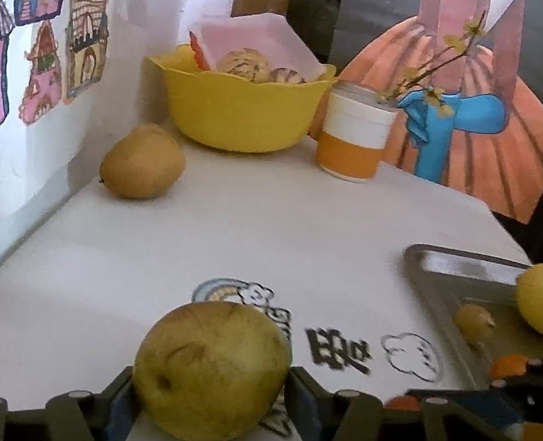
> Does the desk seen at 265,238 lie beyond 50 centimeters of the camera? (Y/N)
N.
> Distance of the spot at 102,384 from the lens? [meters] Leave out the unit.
0.150
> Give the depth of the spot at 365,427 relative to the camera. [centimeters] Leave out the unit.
8.1
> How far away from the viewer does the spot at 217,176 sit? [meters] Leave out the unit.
0.384
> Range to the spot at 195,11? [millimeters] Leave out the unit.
518
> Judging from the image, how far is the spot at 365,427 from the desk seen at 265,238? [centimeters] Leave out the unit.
22.3
